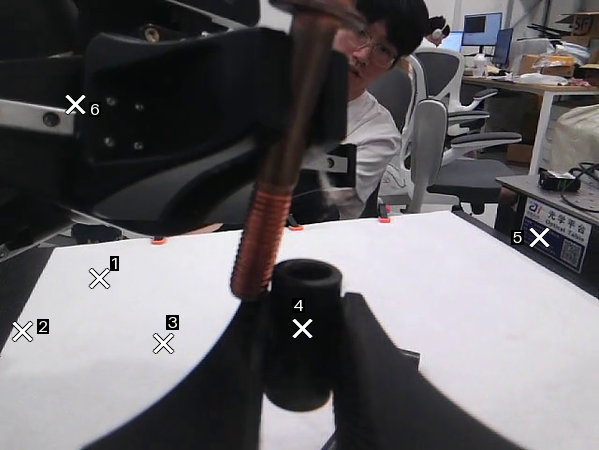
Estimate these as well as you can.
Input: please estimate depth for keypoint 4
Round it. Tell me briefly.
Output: Around 0.10 metres.
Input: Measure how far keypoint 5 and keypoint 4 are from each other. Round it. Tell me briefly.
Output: Best guess: 0.67 metres.
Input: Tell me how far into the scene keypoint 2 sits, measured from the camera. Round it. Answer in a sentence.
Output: It's roughly 0.43 metres from the lens.
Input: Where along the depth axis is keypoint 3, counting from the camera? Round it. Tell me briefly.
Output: 0.42 metres from the camera.
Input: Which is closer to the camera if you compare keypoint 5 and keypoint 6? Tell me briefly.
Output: Going with keypoint 6.
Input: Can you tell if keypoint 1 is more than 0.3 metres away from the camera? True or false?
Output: true
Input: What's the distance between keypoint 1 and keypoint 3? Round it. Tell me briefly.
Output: Approximately 0.16 metres.
